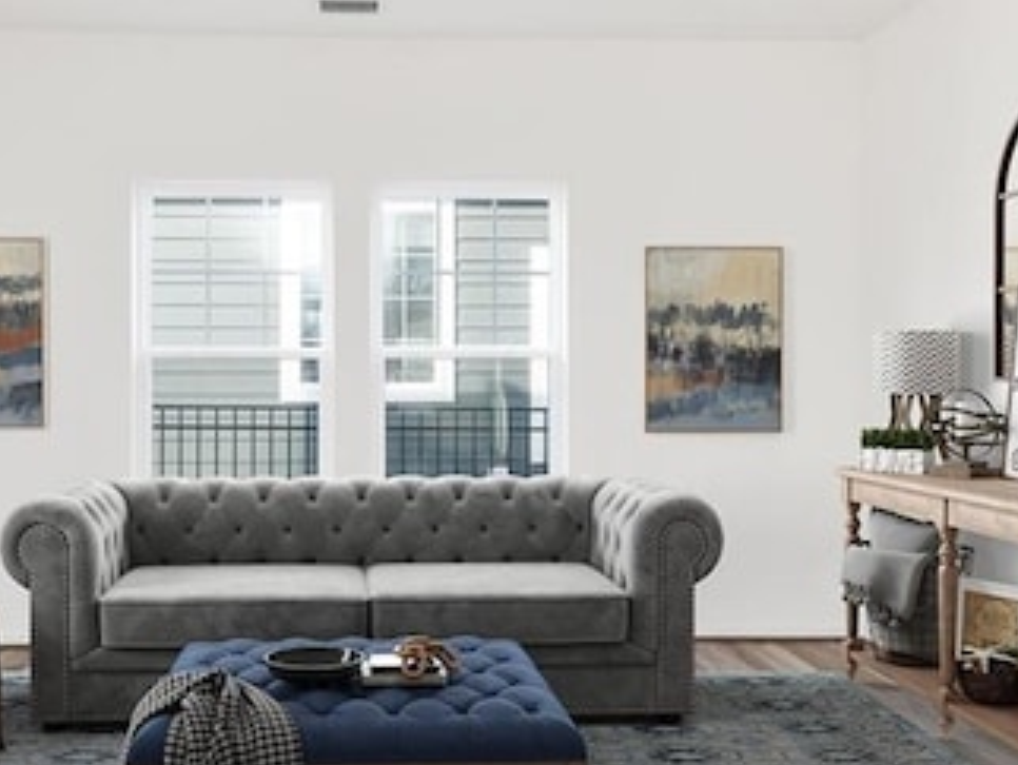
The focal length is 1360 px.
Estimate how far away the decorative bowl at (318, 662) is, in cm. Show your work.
Edge pixels: (265, 664), (361, 664)
Real size ≈ 26.1 cm
Size in pixels = 361 - 265 = 96 px
Depth = focal length × real size / size in pixels = 1360 × 26.1 / 96 = 369.8 cm
